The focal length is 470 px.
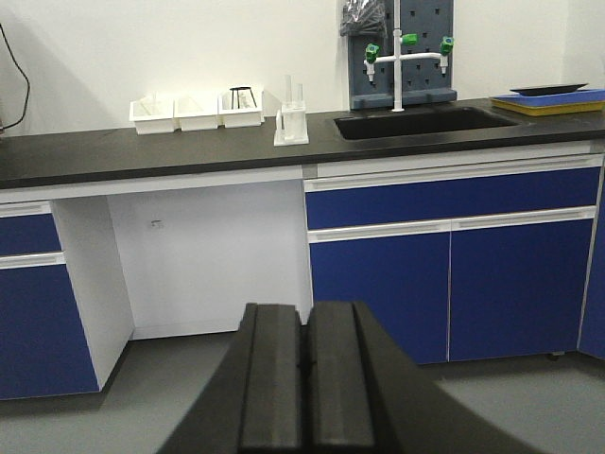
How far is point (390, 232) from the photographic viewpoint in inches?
49.98

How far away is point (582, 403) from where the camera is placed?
1305 mm

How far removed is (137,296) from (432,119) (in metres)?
1.247

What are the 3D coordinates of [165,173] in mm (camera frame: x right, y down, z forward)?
(-344, -95, 1188)

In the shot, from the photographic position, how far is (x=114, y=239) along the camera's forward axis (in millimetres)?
1634

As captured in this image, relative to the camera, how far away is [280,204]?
162.0cm

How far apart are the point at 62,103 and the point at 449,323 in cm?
163.7

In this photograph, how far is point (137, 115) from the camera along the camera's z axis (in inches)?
66.33

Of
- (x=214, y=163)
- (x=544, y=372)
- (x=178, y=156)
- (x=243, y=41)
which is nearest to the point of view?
(x=214, y=163)

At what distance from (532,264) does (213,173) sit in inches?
35.73

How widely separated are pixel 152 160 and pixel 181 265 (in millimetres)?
535

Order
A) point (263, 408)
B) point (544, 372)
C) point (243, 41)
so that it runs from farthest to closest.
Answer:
point (243, 41) > point (544, 372) > point (263, 408)

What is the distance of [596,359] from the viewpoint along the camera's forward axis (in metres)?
1.466

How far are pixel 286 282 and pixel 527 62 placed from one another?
1.270 m

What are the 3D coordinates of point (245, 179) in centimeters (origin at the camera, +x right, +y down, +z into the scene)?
(-14.6, -8.3, 121.3)

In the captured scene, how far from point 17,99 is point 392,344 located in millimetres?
2131

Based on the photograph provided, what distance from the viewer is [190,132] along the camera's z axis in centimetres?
163.4

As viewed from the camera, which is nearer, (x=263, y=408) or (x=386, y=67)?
(x=263, y=408)

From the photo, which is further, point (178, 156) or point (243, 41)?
point (243, 41)

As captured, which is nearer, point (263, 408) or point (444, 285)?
point (263, 408)

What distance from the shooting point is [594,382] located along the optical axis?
1374 mm

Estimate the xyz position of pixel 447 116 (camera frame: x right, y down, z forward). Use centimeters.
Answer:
(52.3, -33.9, 168.6)

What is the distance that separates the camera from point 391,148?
1179mm
